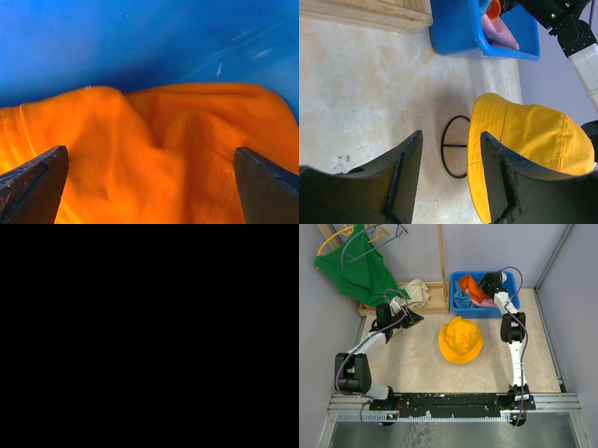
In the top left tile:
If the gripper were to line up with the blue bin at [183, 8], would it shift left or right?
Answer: Right for the blue bin at [183, 8].
